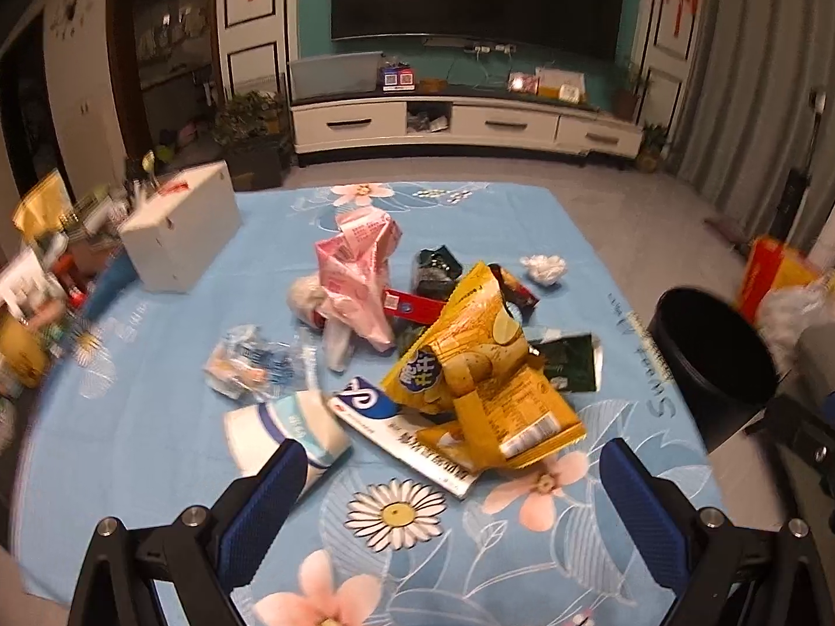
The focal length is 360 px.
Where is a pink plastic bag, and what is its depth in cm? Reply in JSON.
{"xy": [354, 257], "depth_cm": 30.6}
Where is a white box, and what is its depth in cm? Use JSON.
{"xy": [173, 239], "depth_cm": 34.3}
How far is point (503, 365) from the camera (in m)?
0.22
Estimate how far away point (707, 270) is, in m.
1.29
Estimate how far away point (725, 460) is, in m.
0.70
